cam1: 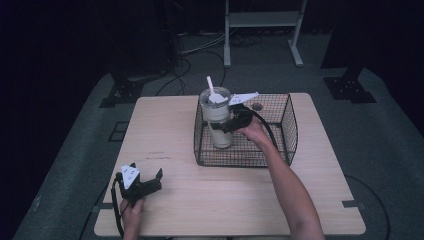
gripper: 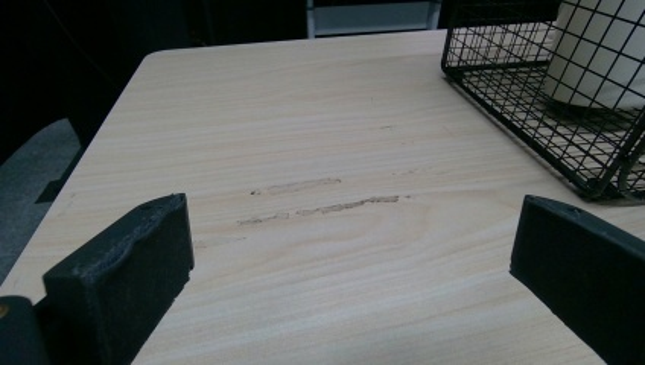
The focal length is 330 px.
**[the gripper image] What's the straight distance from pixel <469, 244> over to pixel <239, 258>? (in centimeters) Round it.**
12 centimetres

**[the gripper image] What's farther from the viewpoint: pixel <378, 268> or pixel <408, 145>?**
Pixel <408, 145>

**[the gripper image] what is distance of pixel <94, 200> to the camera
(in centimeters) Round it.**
23 centimetres

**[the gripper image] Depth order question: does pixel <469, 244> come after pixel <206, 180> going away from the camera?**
No

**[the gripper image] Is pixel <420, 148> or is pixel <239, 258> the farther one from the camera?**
Pixel <420, 148>

